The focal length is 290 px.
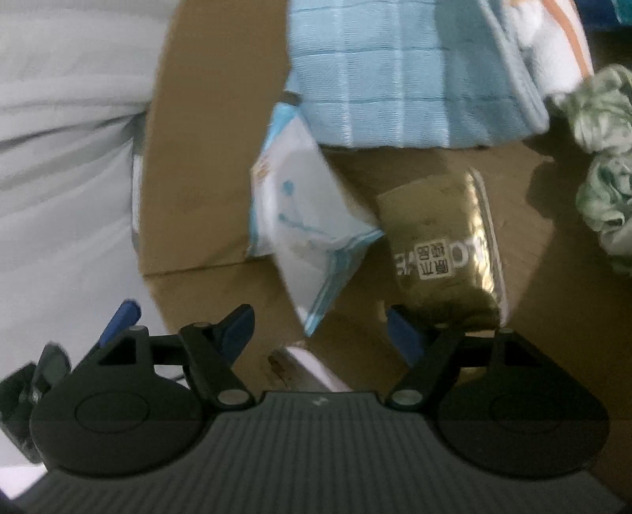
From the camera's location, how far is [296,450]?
0.042 m

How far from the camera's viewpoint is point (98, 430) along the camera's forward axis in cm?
3.7

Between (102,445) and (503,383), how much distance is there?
3.36 inches

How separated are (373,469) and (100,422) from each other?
52mm

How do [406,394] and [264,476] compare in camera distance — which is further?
[406,394]

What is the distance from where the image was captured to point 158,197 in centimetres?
18.3

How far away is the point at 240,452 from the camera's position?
0.041 meters

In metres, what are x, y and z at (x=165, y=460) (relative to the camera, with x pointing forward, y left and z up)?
(0.036, 0.026, -0.034)

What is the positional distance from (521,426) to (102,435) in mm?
81

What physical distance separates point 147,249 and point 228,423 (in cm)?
18.4

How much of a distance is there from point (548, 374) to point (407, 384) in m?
0.038

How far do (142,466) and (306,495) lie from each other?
28 mm

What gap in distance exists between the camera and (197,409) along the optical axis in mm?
50

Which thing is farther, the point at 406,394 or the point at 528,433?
the point at 406,394

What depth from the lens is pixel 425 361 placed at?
7.3cm

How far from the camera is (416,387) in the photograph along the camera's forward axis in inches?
2.41

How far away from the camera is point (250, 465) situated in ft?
0.125

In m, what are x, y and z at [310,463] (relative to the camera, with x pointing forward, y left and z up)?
(0.039, 0.002, -0.033)

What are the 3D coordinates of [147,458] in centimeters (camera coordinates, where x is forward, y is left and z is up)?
(3.5, 3.0, -3.4)

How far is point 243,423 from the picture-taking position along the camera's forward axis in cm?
4.8
